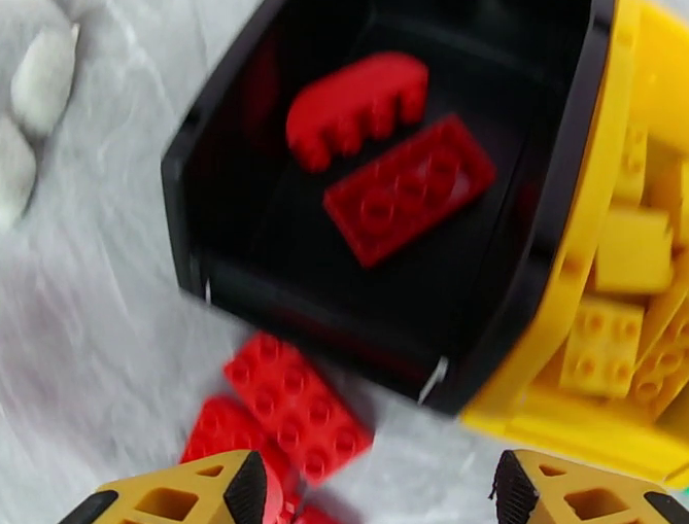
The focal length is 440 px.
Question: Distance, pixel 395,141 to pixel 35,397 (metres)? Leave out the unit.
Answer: 0.262

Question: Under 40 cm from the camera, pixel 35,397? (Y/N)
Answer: Y

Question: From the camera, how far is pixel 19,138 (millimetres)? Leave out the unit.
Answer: 201

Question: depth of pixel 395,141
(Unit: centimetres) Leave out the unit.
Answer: 19.5

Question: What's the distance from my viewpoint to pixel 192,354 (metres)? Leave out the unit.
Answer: 0.197

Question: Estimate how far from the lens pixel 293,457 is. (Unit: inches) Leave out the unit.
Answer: 6.5

